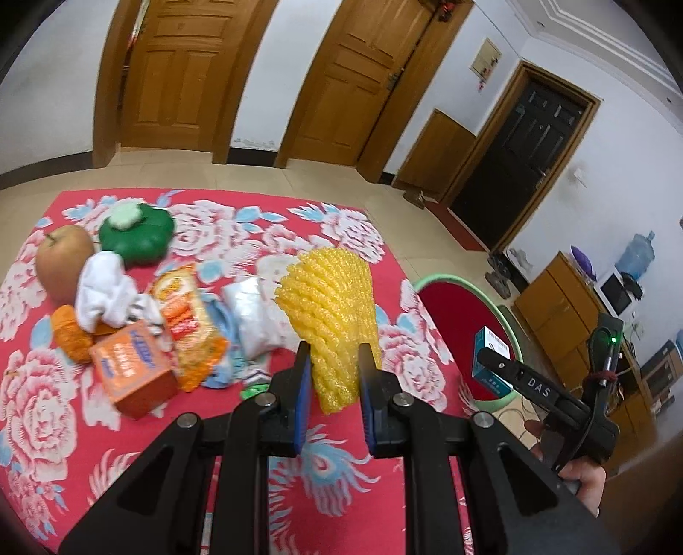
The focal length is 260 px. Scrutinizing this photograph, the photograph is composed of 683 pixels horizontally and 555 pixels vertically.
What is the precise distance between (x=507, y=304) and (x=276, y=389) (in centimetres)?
210.0

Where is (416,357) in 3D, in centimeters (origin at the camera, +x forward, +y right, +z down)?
(27.4, 8.6, 8.3)

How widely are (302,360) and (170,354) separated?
142 millimetres

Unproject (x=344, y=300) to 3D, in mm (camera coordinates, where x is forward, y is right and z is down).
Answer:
(134, 3, 9)

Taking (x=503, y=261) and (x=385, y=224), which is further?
(x=503, y=261)

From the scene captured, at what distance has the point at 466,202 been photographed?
257.3cm

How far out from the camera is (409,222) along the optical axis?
6.426 feet

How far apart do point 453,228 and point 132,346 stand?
8.542ft

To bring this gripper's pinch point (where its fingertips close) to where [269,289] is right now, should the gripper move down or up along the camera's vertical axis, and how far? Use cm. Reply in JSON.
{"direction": "up", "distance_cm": 2.8}

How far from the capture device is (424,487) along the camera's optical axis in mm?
43

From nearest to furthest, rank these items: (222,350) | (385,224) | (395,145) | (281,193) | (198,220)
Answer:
(222,350) → (198,220) → (281,193) → (385,224) → (395,145)

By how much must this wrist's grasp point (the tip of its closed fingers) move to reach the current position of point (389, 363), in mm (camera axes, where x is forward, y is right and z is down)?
(125, 53, 48)

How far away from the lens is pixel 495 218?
2288 mm

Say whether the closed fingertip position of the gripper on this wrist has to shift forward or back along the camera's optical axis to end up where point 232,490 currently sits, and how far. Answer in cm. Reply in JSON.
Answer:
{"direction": "back", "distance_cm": 9.0}

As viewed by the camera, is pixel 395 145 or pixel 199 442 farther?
pixel 395 145

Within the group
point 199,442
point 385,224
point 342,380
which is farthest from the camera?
point 385,224

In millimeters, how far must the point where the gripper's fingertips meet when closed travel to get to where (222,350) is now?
99

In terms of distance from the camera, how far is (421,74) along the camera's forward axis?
1.542m

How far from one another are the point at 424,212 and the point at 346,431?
7.712 feet

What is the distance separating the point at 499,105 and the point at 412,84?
3.601 ft

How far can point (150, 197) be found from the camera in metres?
0.285

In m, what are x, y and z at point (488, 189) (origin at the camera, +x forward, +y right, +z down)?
(2.325, 1.583, -0.985)

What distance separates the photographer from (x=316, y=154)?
207.4cm

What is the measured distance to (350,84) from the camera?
5.415ft

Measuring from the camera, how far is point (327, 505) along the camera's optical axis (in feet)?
0.454

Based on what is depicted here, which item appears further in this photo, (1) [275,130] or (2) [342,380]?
(1) [275,130]

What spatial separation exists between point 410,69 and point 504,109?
1.151 m
